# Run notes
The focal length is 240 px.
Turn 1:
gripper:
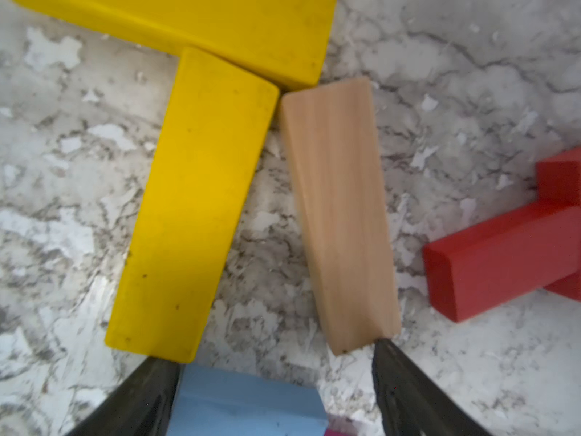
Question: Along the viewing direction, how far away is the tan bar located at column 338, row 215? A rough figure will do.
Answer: Its depth is about 9cm.

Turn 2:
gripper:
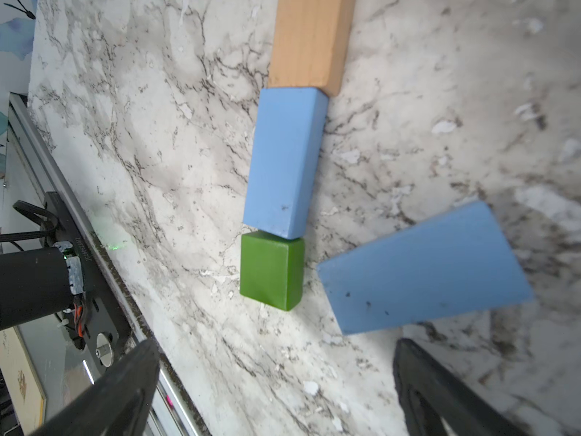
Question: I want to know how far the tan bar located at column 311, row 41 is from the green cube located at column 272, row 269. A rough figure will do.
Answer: Just about 9cm.

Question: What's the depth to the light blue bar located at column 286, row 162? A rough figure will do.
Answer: I'd estimate 11cm.

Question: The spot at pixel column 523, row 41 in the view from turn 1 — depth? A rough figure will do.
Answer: The camera is 11cm from the spot at pixel column 523, row 41 in the view from turn 1.

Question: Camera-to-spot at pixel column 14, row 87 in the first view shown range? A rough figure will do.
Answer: It's about 7cm away.

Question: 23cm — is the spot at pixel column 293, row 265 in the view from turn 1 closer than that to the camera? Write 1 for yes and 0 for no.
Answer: 1

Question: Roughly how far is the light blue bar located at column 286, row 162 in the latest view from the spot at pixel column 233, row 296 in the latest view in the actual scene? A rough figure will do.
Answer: 9cm

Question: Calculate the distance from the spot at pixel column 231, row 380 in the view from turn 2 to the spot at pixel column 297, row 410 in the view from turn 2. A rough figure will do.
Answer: Roughly 5cm in a straight line.

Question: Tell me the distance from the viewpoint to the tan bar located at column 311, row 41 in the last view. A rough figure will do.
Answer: About 10cm.

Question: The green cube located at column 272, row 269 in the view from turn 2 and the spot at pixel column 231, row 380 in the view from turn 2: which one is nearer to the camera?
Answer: the green cube located at column 272, row 269 in the view from turn 2

